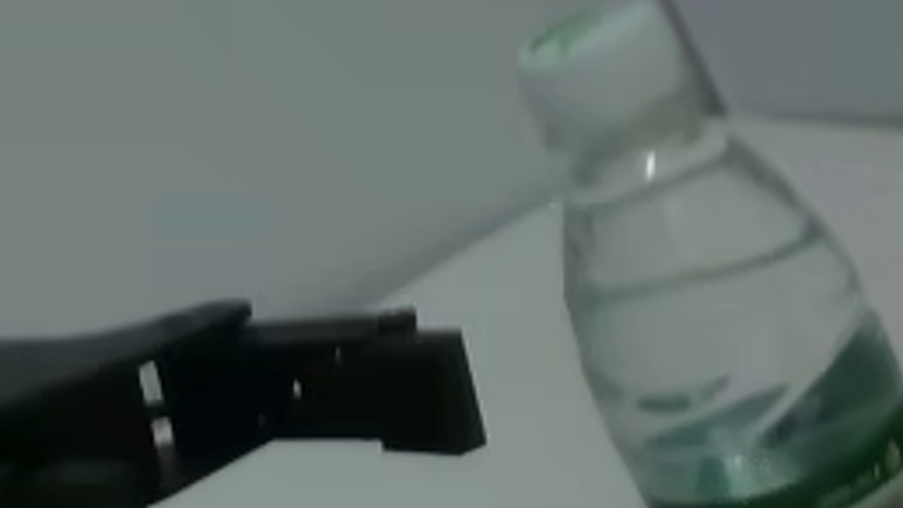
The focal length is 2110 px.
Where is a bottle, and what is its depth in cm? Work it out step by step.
Location: (757, 467)
Endpoints: (631, 475), (890, 351)
Span in pixels = √((890 − 631)² + (475 − 351)²) = 287 px
True span ≈ 5.7 cm
Depth = focal length × true span ÷ span in pixels = 2110 × 5.7 ÷ 287 = 41.9 cm
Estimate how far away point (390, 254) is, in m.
0.915
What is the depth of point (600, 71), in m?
0.414
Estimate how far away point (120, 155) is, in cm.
87.8
